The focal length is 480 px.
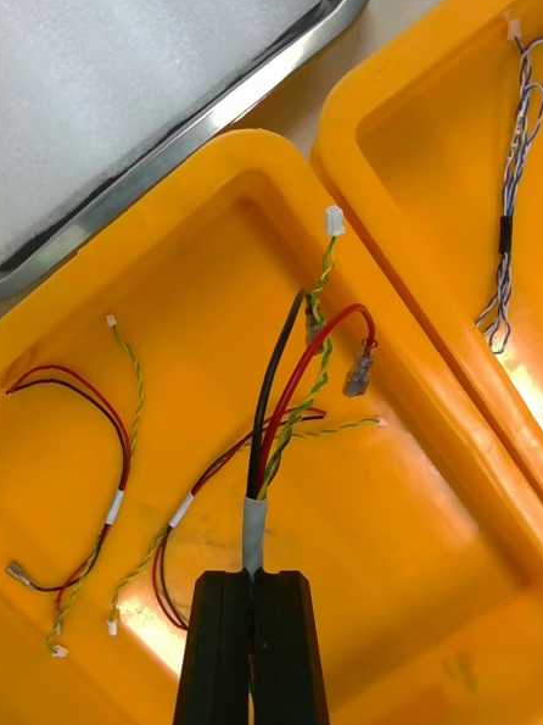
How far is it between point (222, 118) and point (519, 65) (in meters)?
0.15

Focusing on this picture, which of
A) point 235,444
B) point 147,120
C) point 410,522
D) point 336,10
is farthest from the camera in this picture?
point 410,522

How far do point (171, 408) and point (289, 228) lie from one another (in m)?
0.12

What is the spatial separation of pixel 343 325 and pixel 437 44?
134 millimetres

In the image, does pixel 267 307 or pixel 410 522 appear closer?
pixel 267 307

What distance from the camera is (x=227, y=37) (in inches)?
8.81

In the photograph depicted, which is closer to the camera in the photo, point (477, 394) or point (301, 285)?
point (477, 394)

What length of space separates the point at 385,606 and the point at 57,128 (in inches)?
13.19

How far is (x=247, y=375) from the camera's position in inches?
10.56

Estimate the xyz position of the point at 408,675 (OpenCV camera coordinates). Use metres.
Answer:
(0.089, 0.204, 0.317)

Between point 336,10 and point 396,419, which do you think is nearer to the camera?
point 336,10

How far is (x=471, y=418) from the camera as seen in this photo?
0.704 feet

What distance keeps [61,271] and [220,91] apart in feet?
0.40

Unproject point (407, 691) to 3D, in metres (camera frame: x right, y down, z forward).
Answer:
(0.086, 0.209, 0.310)

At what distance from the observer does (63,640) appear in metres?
0.30

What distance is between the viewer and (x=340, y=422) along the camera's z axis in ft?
0.92

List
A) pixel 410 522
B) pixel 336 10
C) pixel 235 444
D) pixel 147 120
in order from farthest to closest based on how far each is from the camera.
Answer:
pixel 410 522 → pixel 235 444 → pixel 147 120 → pixel 336 10

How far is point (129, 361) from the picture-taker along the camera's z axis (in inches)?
10.26

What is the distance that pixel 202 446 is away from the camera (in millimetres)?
276

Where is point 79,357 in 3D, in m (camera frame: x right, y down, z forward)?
(-0.105, -0.003, 0.258)

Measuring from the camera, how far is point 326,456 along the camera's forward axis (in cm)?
28.4

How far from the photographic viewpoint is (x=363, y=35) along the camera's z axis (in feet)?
0.77

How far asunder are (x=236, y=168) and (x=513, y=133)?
15.9 cm
